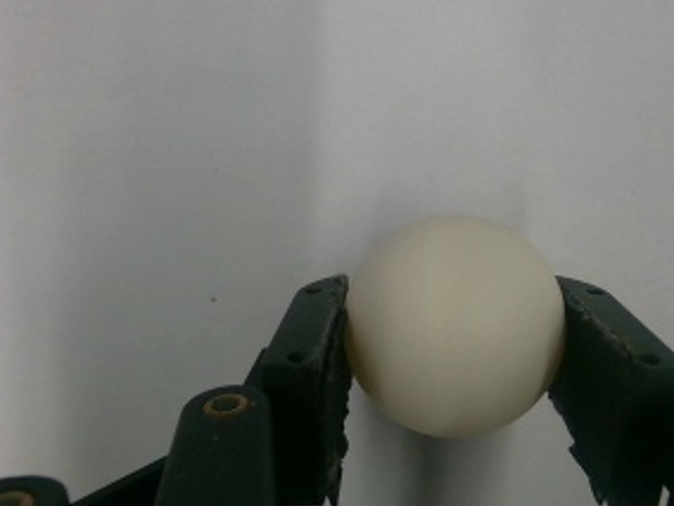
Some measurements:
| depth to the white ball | 3 inches. |
